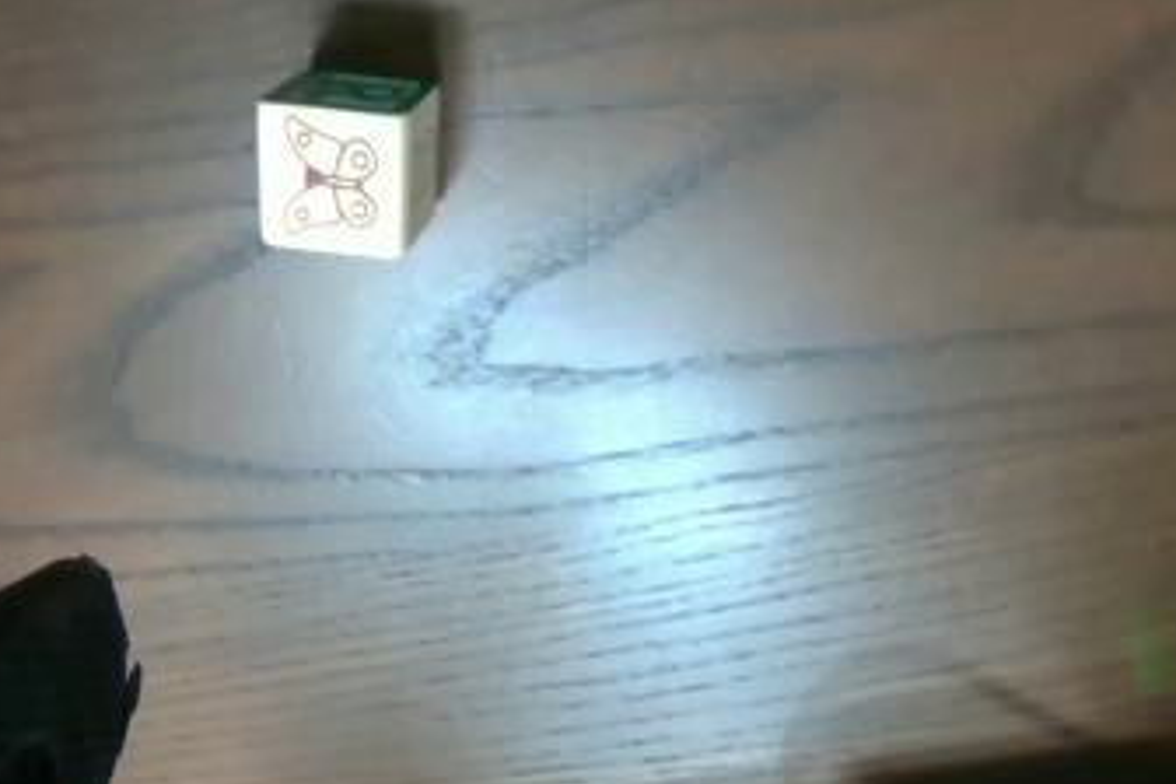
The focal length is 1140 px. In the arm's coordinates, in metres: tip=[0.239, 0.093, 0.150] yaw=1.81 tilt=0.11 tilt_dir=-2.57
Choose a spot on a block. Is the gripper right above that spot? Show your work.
Block: at (348, 124)
Spot straight below the gripper: (693, 149)
Gap right in the picture ≈ -0.067 m
Gap up in the picture ≈ 0.011 m
Picture right, in the arm's axes = (cos(yaw), sin(yaw)) = (cos(1.81), sin(1.81)) = (-0.237, 0.972)
Picture up, in the arm's axes = (-sin(yaw), cos(yaw)) = (-0.972, -0.237)
Move = gap right × picture right + gap up × picture up = -0.067 × (-0.237, 0.972) + 0.011 × (-0.972, -0.237) = (0.005, -0.068) m
New position = tip + move = (0.239, 0.093) + (0.005, -0.068) = (0.244, 0.025) m
Distance to move = √(0.005² + (-0.068)²) = 0.068 m
Lined up (within 0.02 m)? 0.068 ≥ 0.02, so no
